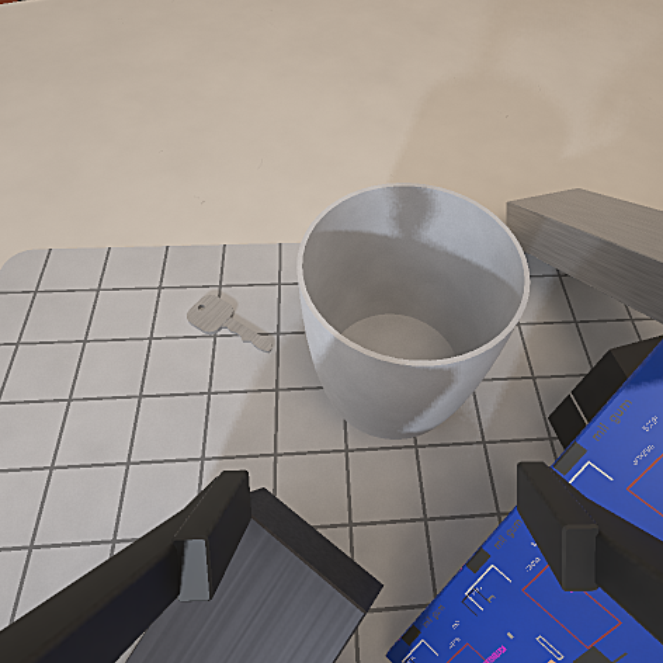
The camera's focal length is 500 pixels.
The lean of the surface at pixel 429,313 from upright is 10°.
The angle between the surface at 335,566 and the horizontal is 62°.
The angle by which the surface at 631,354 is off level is 0°.
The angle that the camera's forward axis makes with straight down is 32°.
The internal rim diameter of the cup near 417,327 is 3.5 inches.
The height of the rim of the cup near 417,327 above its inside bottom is 3.7 inches.
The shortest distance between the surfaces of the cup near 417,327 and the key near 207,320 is 1.2 inches.
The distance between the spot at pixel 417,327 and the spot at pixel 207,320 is 4.9 inches.
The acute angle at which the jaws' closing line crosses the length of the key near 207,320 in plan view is 33°.
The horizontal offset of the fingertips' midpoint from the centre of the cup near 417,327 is 4.0 inches.
